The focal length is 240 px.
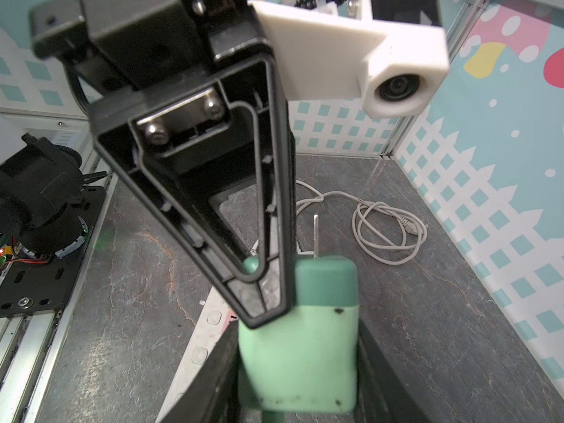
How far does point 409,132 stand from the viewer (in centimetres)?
70.3

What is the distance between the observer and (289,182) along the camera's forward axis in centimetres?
8.3

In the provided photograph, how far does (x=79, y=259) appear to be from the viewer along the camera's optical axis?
1.166 feet

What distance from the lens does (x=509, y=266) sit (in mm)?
465

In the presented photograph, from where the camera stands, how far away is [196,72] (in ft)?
0.26

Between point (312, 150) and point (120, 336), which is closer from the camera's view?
point (120, 336)

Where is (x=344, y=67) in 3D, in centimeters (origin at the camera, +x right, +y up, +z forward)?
(2.9, 6.3, 10.6)

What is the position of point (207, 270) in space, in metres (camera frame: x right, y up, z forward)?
(-0.024, -0.018, 0.079)

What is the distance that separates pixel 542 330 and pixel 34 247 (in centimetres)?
82.7

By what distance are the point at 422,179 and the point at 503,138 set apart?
213 millimetres

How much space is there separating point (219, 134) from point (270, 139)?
0.74 inches

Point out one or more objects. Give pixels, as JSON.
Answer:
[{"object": "coiled white cord", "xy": [360, 225]}]

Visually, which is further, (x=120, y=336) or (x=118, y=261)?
(x=118, y=261)

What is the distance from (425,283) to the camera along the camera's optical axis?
450 mm

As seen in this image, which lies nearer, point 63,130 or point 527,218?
point 527,218

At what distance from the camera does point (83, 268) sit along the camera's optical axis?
357mm

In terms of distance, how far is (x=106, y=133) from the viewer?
0.08 m

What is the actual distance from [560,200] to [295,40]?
0.57 metres
